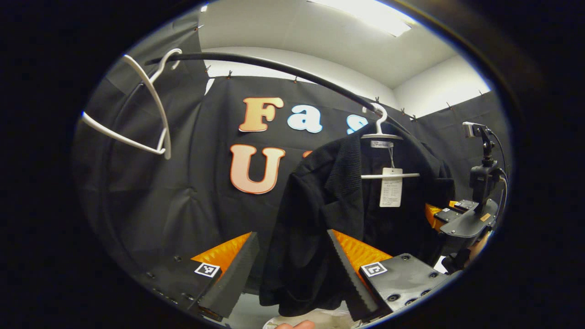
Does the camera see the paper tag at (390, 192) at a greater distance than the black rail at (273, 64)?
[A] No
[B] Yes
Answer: B
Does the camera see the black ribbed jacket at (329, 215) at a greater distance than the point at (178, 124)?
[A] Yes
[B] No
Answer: B
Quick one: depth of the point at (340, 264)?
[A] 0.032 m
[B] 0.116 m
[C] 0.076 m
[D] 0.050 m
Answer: C
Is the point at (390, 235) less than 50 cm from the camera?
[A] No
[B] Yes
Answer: B
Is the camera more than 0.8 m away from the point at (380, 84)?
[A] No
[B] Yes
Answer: B
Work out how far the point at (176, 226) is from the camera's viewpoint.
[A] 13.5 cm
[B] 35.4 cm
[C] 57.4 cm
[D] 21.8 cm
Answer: C
